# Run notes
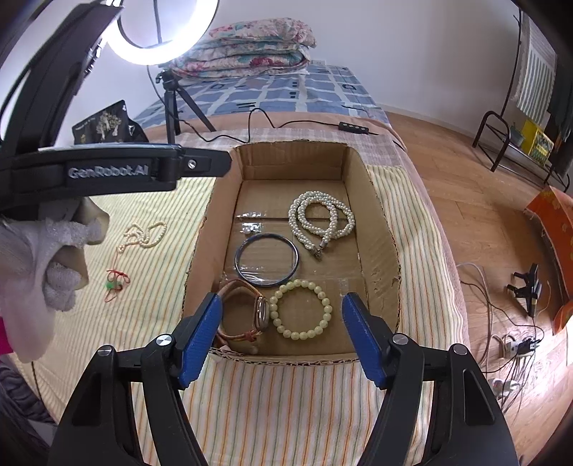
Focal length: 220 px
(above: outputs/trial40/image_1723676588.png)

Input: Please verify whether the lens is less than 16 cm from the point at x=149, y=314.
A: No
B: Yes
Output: A: No
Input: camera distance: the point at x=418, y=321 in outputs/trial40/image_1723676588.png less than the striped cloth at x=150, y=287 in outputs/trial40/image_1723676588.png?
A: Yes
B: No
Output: A: Yes
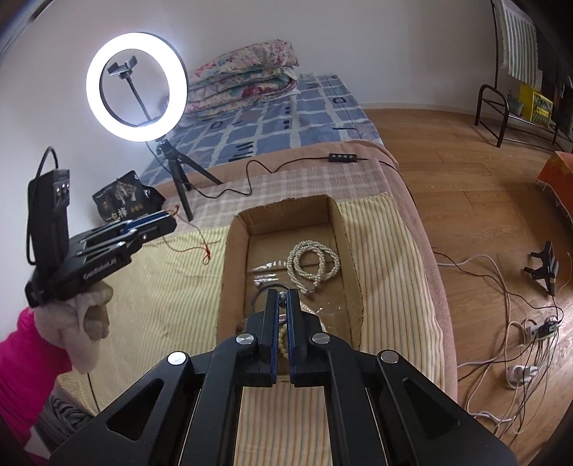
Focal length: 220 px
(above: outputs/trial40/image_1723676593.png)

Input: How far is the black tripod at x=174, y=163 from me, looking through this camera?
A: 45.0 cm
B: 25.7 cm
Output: A: 45.0 cm
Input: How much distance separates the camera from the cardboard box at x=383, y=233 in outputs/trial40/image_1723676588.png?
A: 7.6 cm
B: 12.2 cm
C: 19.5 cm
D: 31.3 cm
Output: C: 19.5 cm
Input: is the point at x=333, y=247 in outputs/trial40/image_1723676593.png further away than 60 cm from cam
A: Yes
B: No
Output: B: No
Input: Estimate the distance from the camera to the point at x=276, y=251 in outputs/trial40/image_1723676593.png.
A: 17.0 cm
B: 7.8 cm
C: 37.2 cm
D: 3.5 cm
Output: C: 37.2 cm
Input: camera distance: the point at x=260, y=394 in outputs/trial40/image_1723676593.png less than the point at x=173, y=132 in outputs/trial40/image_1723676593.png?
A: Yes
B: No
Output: A: Yes
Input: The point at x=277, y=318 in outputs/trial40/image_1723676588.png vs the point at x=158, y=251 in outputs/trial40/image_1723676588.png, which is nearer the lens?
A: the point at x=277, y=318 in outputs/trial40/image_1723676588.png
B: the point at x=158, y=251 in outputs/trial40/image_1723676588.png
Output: A: the point at x=277, y=318 in outputs/trial40/image_1723676588.png
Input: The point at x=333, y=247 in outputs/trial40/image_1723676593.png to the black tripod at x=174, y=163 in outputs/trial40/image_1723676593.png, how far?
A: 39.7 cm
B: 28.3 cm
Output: A: 39.7 cm
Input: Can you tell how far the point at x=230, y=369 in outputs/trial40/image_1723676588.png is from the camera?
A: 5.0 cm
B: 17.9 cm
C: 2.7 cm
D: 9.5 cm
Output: B: 17.9 cm
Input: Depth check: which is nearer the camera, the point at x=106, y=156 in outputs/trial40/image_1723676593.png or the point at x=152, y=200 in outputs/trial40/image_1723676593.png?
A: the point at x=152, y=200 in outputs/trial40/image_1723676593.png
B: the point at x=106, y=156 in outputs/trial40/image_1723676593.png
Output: A: the point at x=152, y=200 in outputs/trial40/image_1723676593.png
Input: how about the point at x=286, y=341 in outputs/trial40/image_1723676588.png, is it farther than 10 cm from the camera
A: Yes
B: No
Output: A: Yes
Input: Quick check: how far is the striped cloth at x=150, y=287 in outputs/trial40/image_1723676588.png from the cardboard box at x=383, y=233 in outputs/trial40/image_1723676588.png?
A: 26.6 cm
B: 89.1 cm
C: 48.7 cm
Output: A: 26.6 cm
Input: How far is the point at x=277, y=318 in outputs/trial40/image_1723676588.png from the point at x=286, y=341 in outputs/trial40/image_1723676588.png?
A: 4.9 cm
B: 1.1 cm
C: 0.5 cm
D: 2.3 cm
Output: D: 2.3 cm
